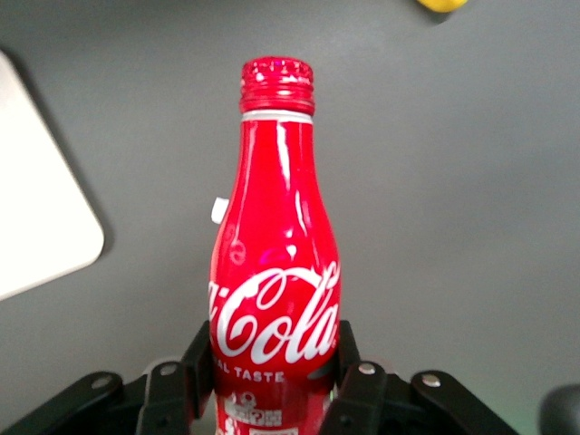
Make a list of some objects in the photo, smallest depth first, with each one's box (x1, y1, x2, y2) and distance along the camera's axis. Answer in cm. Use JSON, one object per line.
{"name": "white flat board", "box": [0, 52, 104, 300], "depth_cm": 43.1}
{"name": "small white object", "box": [211, 197, 229, 225], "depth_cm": 45.4}

